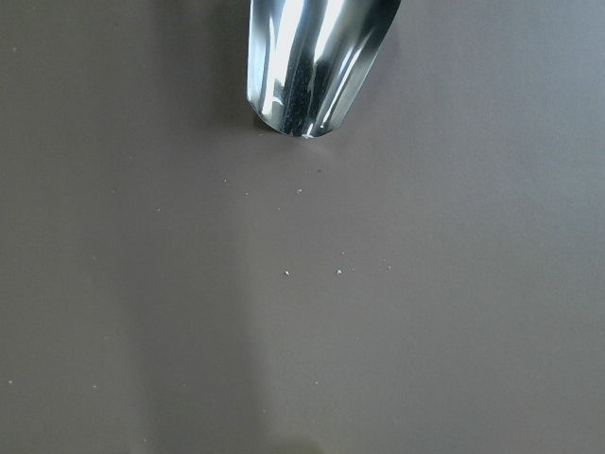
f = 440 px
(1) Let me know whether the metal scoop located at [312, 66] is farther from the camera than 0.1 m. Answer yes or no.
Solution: Yes.
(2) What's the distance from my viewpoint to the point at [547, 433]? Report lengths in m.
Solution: Approx. 0.336 m.
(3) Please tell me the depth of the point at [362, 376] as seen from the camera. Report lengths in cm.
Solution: Approx. 33.3 cm.
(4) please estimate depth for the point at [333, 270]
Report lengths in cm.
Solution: Approx. 32.8 cm.
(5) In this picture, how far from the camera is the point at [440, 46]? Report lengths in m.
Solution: Approx. 0.317 m.
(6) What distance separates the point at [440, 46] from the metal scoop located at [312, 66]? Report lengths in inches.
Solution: Approx. 3.8 in.
